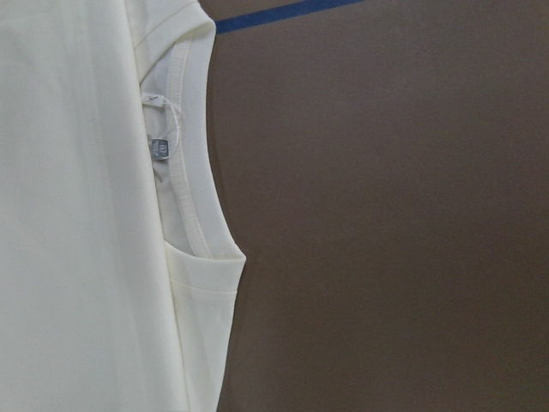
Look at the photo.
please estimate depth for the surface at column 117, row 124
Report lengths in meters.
0.279 m

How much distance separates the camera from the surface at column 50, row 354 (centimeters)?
27.5 cm

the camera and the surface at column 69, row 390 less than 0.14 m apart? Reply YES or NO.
NO

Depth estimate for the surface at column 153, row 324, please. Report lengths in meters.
0.263 m

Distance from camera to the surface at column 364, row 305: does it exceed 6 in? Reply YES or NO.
YES

